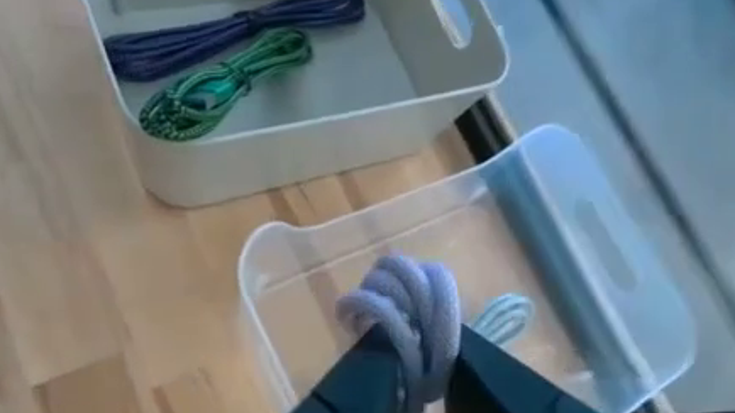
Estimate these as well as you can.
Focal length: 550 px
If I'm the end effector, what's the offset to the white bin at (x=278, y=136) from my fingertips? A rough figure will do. I'd say 5cm left, 2cm up and 14cm forward.
